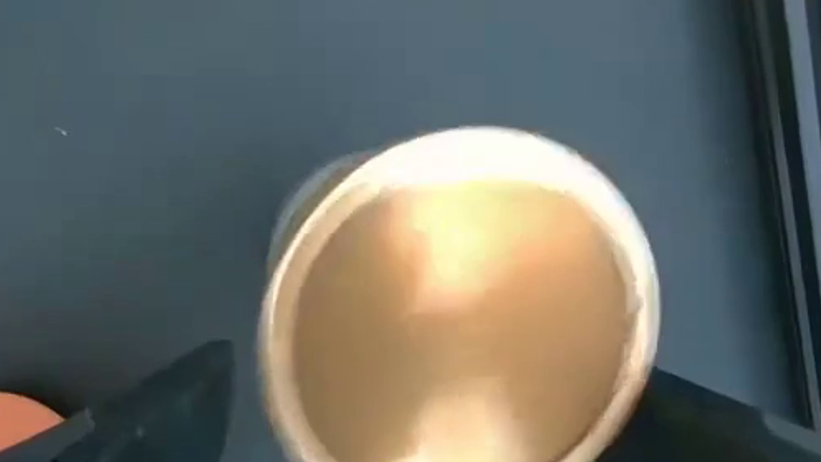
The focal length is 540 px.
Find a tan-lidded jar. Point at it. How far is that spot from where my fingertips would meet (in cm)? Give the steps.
Where the fingertips would meet: at (406, 360), depth ≈ 10.9 cm
Tan-lidded jar: at (457, 341), depth ≈ 8.2 cm
Ahead = object depth - fingertip depth = 8.2 - 10.9 = -2.7 cm
Right of the fingertips ≈ 0.5 cm
Down from the fingertips ≈ -0.7 cm
Distance = √(ahead² + right² + down²) = √((-2.7)² + 0.5² + (-0.7)²) = 2.8 cm
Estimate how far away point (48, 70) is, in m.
0.16
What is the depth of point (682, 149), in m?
0.19
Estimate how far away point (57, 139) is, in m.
0.17
